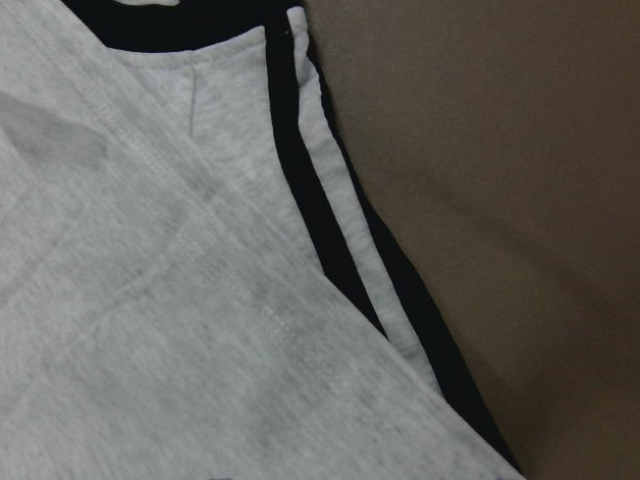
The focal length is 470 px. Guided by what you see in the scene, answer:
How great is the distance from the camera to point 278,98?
7.20 inches

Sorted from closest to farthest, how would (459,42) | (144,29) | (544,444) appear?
(544,444) < (459,42) < (144,29)

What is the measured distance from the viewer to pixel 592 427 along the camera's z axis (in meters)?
0.152

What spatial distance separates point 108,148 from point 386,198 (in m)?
0.116

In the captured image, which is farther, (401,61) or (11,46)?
(11,46)

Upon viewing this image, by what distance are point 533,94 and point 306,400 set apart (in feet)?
0.445

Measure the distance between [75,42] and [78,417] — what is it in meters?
0.155

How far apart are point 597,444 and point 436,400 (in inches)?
2.05

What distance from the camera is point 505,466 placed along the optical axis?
0.502ft

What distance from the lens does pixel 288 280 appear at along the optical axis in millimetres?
172

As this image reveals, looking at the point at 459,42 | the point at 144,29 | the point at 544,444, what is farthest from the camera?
the point at 144,29

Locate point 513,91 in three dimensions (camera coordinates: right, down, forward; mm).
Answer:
(70, -54, 169)

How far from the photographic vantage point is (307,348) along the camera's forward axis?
168 mm

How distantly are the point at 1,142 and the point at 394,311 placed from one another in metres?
0.181

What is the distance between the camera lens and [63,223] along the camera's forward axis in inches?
7.63

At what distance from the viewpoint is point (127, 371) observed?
0.180m

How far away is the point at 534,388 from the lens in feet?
0.513

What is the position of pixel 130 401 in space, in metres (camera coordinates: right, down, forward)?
(-0.071, 0.061, 0.178)

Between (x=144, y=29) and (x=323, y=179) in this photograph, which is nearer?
(x=323, y=179)

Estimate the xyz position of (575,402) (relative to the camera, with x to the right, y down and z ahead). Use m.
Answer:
(0.083, 0.053, 0.154)

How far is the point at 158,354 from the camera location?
0.178m

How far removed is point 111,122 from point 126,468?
13.6 centimetres

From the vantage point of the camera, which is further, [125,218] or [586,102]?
[125,218]
